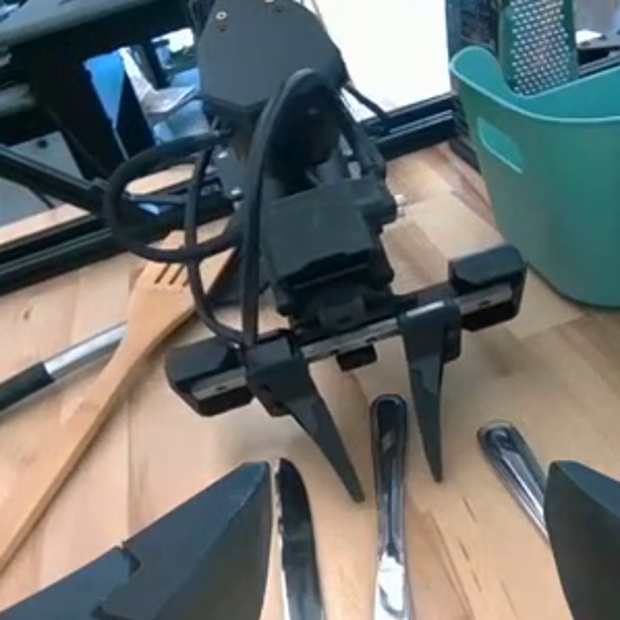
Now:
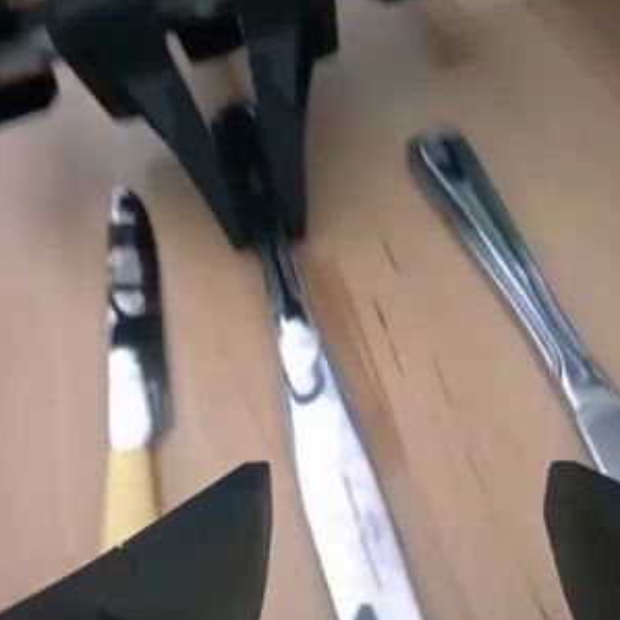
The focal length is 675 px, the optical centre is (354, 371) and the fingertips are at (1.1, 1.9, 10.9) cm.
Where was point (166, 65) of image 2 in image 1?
[312, 392]
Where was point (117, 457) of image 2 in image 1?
out of view
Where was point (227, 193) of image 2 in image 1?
[349, 470]
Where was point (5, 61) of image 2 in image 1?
[231, 379]
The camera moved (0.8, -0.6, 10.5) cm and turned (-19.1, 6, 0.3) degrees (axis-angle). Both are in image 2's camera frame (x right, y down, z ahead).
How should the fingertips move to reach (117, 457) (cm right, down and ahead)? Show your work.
Same point in image 1: out of view, so can't triangulate
Depth ≈ 17.8 cm
Right of the camera = (x - centre x) · depth / focal length = (117 - 354) · 17.8 / 675 = -6.2 cm
Down from the camera = (y - centre y) · depth / focal length = (457 - 371) · 17.8 / 675 = 2.3 cm
Offset = (right, down, depth) - fingertips = (-6.2, 2.3, 17.8) - (1.1, 1.9, 10.9) = (-7.3, 0.4, 6.9) cm
Is that point where the fingertips would close? no
